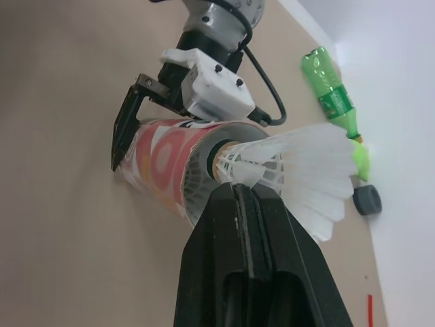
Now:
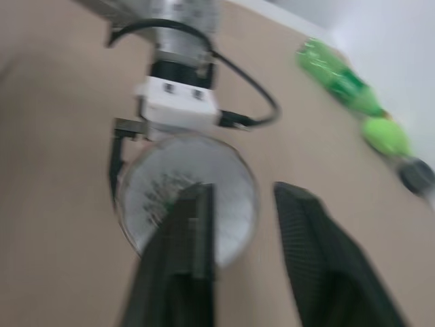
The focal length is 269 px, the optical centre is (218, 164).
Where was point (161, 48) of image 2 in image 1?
[208, 23]
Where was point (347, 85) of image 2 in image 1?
[337, 102]
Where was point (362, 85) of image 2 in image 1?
[348, 105]
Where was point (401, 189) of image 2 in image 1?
[351, 207]
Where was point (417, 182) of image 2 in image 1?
[366, 207]
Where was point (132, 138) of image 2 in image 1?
[149, 98]
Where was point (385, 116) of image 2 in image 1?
[358, 139]
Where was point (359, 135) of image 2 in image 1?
hidden
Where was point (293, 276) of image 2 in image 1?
on the gripper
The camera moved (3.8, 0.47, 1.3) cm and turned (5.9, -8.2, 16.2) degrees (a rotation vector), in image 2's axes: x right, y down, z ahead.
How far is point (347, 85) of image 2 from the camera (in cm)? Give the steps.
In image 1: (337, 102)
Lens distortion: small
With the camera's turn undone = (337, 102) rotated by (-5.9, 8.2, -16.2) degrees = (362, 89)
Disparity in x = 362 - 347 = 15 px
Pixels from centre = 362 - 218 = 144 px
Depth = (focal length × move right - pixels from centre × move ahead) / disparity = (269 × 3.8 - 144 × 1.3) / 15 = (1022.2 - 187.2) / 15 = 835 / 15 = 55.7 cm
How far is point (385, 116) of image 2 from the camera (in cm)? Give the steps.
In image 1: (358, 139)
Lens distortion: small
With the camera's turn undone = (358, 139) rotated by (-5.9, 8.2, -16.2) degrees = (399, 119)
Disparity in x = 399 - 385 = 14 px
Pixels from centre = 399 - 218 = 181 px
Depth = (focal length × move right - pixels from centre × move ahead) / disparity = (269 × 3.8 - 181 × 1.3) / 14 = (1022.2 - 235.3) / 14 = 786.9 / 14 = 56.2 cm
